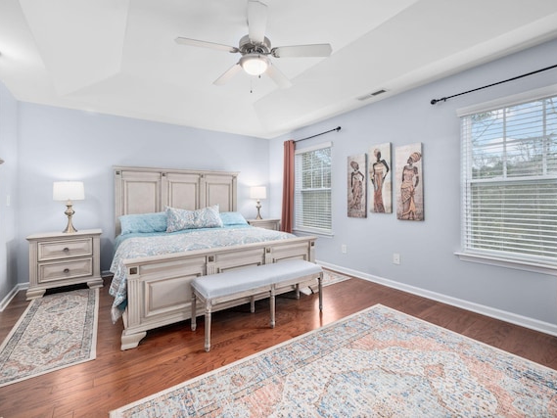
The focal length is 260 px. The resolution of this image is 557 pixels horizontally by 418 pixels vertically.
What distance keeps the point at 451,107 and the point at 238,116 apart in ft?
9.88

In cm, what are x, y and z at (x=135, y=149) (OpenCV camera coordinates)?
(-228, -95, 415)

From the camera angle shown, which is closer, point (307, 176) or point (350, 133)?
point (350, 133)

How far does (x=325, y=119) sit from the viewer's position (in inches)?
172

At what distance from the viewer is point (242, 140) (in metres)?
5.30

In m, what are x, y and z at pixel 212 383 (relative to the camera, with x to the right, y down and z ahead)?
(-0.41, 1.10, 1.65)

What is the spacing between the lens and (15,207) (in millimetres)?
3269

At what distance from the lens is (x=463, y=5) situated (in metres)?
2.12

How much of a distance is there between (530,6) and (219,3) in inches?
92.5

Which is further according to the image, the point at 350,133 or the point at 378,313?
the point at 350,133

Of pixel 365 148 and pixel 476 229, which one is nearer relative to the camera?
pixel 476 229

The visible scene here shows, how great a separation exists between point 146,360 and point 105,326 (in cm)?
79

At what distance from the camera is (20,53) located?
2.33 metres

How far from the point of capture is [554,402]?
5.02 ft

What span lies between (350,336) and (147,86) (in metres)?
3.74

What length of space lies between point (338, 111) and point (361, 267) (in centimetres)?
233

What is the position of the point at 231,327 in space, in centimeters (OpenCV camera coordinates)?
(-43, 108, 239)

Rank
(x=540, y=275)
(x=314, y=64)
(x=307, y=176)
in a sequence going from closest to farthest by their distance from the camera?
(x=540, y=275)
(x=314, y=64)
(x=307, y=176)

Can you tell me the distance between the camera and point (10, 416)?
1370 mm

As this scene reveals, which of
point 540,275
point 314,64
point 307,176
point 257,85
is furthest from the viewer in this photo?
point 307,176

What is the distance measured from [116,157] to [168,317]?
9.55ft

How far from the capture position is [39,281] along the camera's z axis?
3031 millimetres

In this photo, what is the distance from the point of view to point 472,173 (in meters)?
2.76
